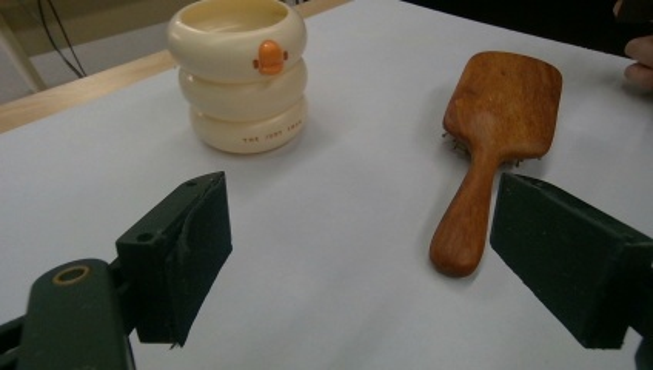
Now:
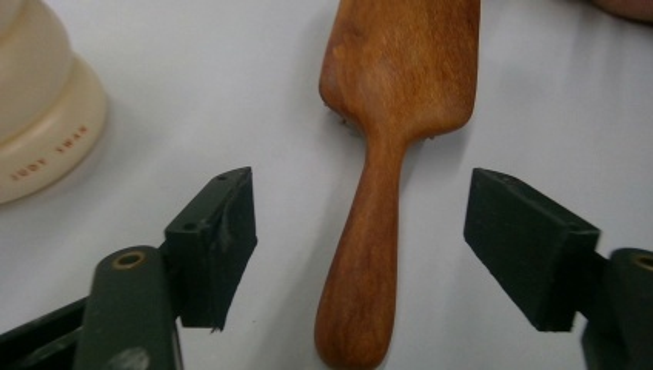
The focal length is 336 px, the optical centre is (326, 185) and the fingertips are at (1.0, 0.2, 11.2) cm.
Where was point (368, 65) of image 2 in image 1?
[479, 111]
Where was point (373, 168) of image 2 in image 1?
[476, 167]
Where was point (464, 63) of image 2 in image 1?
[546, 119]
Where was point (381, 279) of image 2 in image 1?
[477, 223]
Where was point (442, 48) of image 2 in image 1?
[531, 107]
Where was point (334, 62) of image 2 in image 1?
[456, 107]
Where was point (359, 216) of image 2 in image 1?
[465, 190]
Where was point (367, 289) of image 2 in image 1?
[468, 226]
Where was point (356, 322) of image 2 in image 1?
[460, 241]
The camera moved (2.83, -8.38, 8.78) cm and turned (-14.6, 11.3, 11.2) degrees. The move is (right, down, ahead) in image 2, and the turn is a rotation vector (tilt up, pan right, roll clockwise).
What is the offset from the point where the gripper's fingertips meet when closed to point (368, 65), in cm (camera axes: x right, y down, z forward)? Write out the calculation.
Same point in image 1: (479, 111)
Lens distortion: small
With the camera's turn undone = (479, 111) rotated by (14.6, -11.3, -11.2) degrees = (390, -2)
Disparity in y = -2 - 65 = -67 px
Pixels from centre = -2 - 185 = -187 px
Depth = (focal length · move down - pixels from centre · move ahead) / disparity = (336 · (-8.38) - (-187) · 8.78) / (-67) = (-2815.68 - (-1641.86)) / (-67) = -1173.82 / (-67) = 17.5 cm
Right of the camera = (x - centre x) · depth / focal length = (368 - 326) · 17.5 / 336 = 2.2 cm
Down from the camera = (y - centre y) · depth / focal length = (65 - 185) · 17.5 / 336 = -6.2 cm
Offset = (right, down, depth) - fingertips = (2.2, -6.2, 17.5) - (1.0, 0.2, 11.2) = (1.2, -6.4, 6.3) cm
Between the fingers? no
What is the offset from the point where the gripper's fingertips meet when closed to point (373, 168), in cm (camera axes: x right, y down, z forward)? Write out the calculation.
Same point in image 1: (476, 167)
Lens distortion: small
With the camera's turn undone = (476, 167) rotated by (14.6, -11.3, -11.2) degrees = (394, 60)
Disparity in y = 60 - 168 = -108 px
Pixels from centre = 60 - 185 = -125 px
Depth = (focal length · move down - pixels from centre · move ahead) / disparity = (336 · (-8.38) - (-125) · 8.78) / (-108) = (-2815.68 - (-1097.5)) / (-108) = -1718.18 / (-108) = 15.9 cm
Right of the camera = (x - centre x) · depth / focal length = (373 - 326) · 15.9 / 336 = 2.2 cm
Down from the camera = (y - centre y) · depth / focal length = (168 - 185) · 15.9 / 336 = -0.8 cm
Offset = (right, down, depth) - fingertips = (2.2, -0.8, 15.9) - (1.0, 0.2, 11.2) = (1.2, -1.0, 4.7) cm
Between the fingers? no
